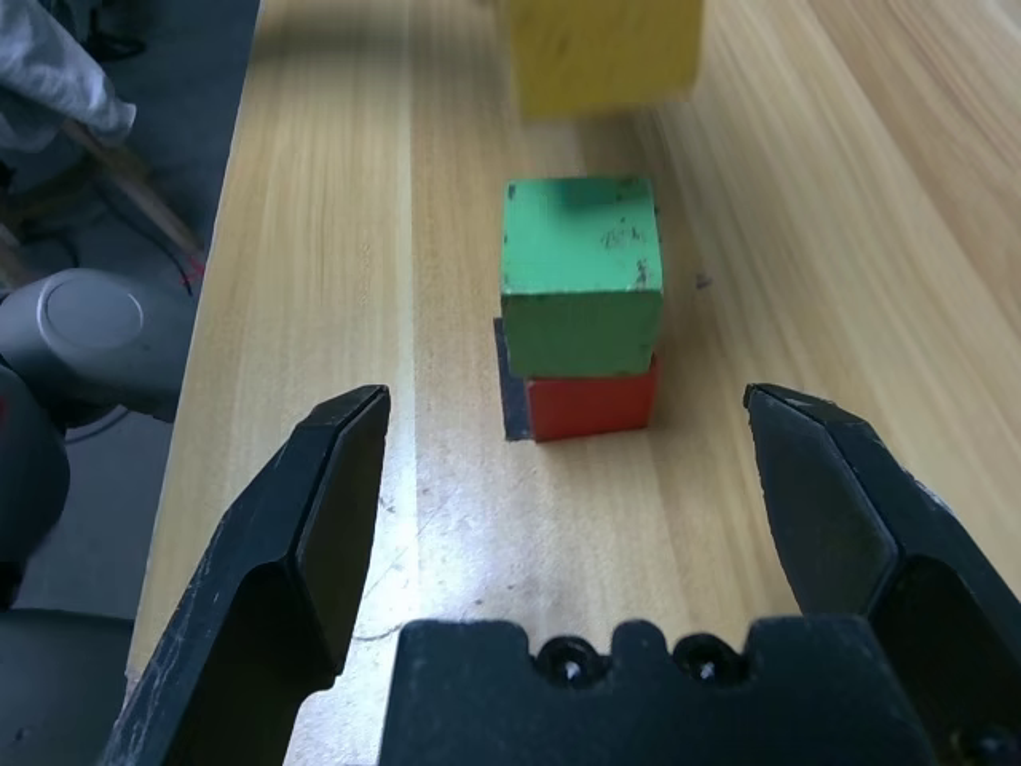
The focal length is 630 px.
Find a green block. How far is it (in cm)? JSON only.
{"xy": [583, 264], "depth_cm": 15.4}
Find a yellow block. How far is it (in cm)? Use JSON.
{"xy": [586, 55], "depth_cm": 12.5}
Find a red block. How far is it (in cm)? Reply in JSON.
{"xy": [568, 407], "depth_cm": 19.8}
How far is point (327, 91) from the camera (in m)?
0.326
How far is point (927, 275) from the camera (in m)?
0.239
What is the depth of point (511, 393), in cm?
22.6
